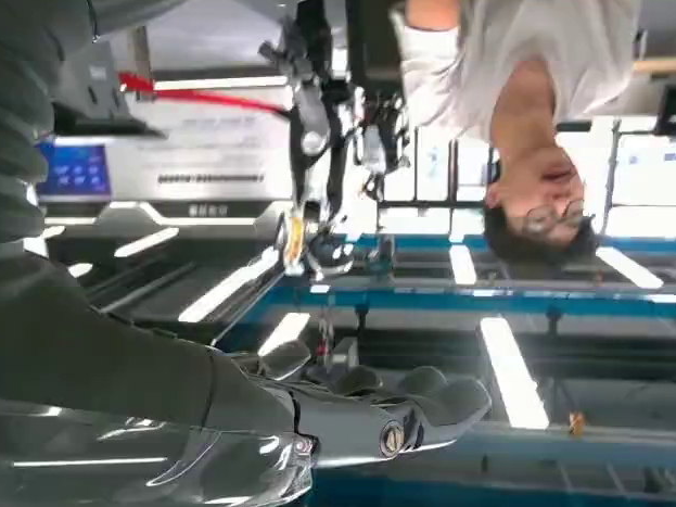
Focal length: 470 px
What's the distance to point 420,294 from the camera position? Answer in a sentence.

Point 420,294 has a depth from the camera of 452.4 centimeters.

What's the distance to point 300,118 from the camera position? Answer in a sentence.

Point 300,118 has a depth from the camera of 189.5 centimeters.

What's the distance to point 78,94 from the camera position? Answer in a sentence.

Point 78,94 has a depth from the camera of 125.5 centimeters.

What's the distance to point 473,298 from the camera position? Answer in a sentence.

Point 473,298 has a depth from the camera of 450.3 centimeters.

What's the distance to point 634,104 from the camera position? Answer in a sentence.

Point 634,104 has a depth from the camera of 270.3 centimeters.

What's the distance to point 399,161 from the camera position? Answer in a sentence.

Point 399,161 has a depth from the camera of 448.4 centimeters.

